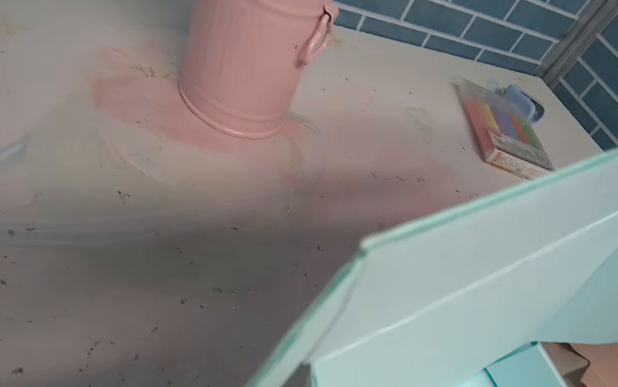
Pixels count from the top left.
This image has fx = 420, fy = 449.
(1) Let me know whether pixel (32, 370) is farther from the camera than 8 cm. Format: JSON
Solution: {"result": true}
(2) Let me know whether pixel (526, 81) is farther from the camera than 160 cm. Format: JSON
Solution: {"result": false}
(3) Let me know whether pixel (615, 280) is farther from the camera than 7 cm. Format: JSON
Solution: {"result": true}
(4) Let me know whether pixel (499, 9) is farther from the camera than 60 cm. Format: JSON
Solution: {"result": true}
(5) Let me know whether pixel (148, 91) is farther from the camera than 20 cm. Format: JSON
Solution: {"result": true}
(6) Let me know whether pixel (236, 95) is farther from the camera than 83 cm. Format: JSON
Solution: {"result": false}
